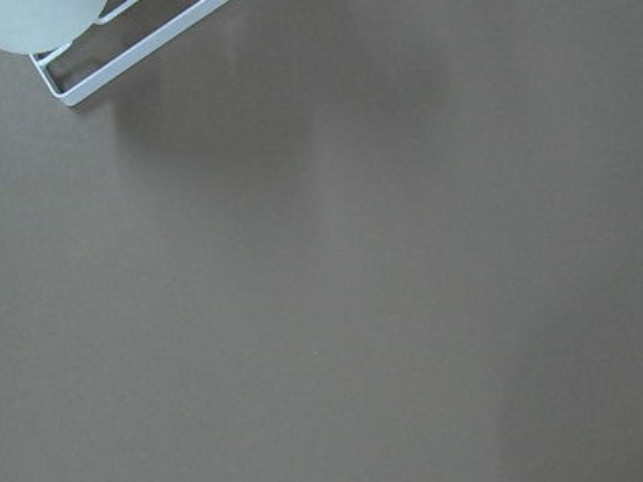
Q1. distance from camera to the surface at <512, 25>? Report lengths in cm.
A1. 43.2 cm.

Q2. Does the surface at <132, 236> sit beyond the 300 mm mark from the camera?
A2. Yes.

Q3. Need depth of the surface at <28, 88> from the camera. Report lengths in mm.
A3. 458 mm.

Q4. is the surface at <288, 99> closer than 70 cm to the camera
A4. Yes.

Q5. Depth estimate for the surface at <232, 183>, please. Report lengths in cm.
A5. 43.3 cm.

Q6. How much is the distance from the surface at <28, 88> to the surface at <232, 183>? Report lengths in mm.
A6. 139 mm.

